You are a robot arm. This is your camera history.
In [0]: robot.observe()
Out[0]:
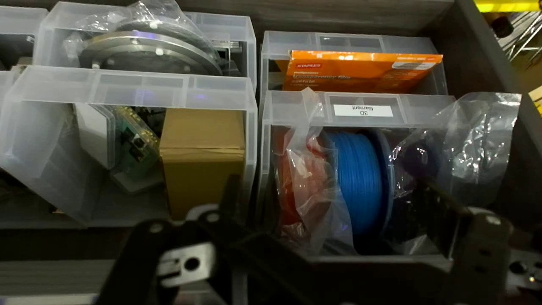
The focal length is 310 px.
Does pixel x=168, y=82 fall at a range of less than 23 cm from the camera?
nope
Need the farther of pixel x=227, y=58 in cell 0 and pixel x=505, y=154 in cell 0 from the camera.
pixel x=227, y=58 in cell 0
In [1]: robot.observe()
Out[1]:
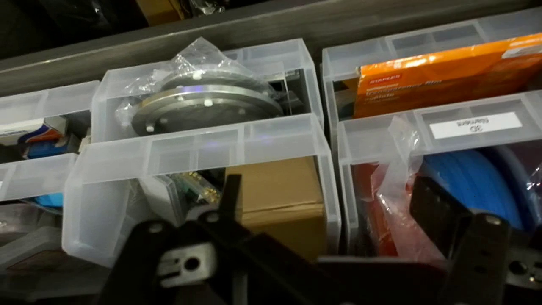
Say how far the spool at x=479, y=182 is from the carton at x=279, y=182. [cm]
20.7 cm
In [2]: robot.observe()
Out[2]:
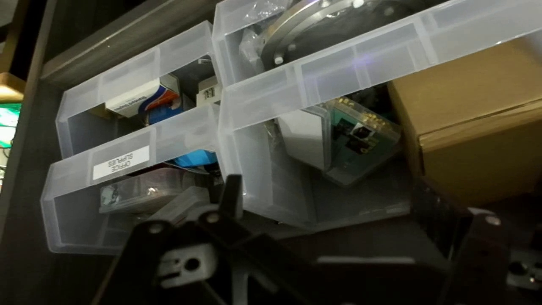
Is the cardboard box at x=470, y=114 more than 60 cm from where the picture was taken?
nope
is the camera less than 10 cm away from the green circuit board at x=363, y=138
nope
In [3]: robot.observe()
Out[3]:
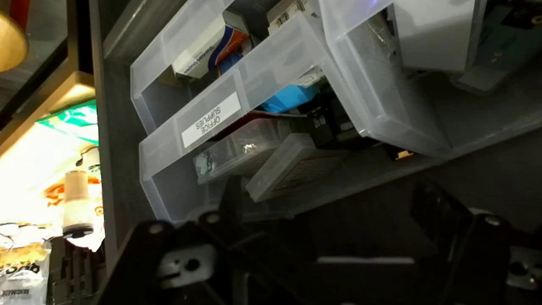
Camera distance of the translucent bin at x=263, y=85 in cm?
27.9 cm
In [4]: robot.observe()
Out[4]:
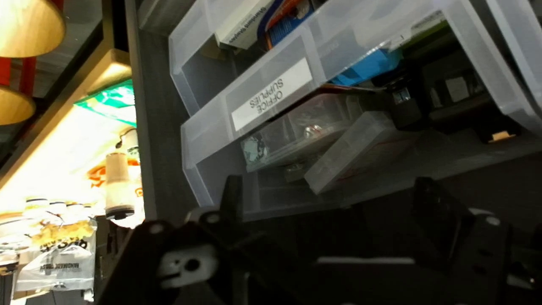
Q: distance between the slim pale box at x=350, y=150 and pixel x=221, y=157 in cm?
14.2 cm
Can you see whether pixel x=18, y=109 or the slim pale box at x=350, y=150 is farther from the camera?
pixel x=18, y=109
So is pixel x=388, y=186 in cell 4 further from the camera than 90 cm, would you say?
nope
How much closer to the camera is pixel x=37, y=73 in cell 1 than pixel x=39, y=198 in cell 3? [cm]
69.6 cm
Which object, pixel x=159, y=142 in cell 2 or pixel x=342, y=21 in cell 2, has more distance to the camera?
pixel x=159, y=142 in cell 2
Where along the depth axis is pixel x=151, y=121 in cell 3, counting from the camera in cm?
41.6 cm
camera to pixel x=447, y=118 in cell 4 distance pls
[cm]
25.0 cm
